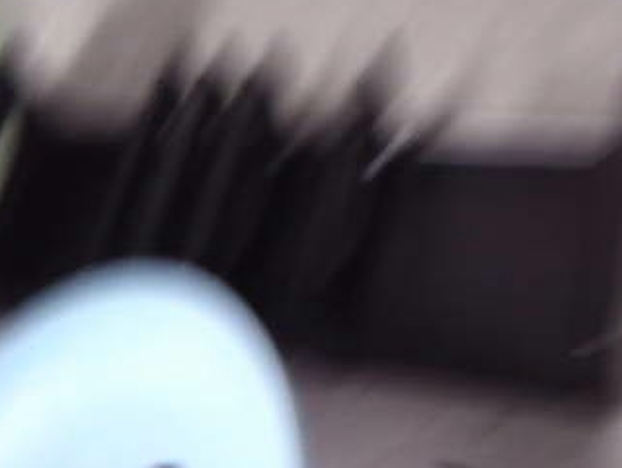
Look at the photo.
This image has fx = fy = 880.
Going straight from the surface at (326, 51) to the surface at (121, 396) covers 25.4 centimetres.
Ranking the surface at (166, 324) and the surface at (262, 172) by depth, the farther comes out as the surface at (262, 172).
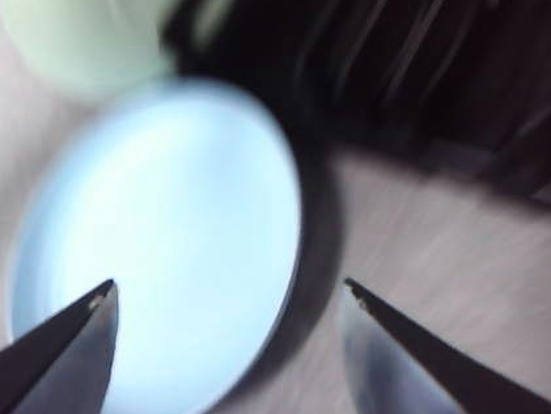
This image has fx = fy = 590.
Going straight from the surface at (140, 100) to the surface at (473, 72) covers 19.8 centimetres.
Ranking the surface at (30, 317) and the surface at (301, 231) by depth, the farther comes out as the surface at (30, 317).
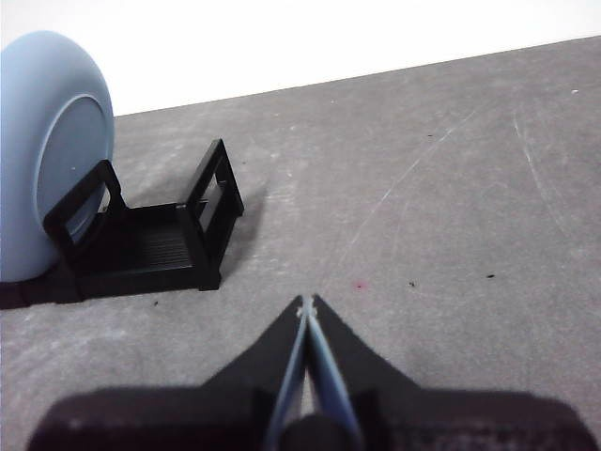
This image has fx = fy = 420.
Going straight from the surface at (16, 281) to the surface at (192, 237) covers 14.5 centimetres.
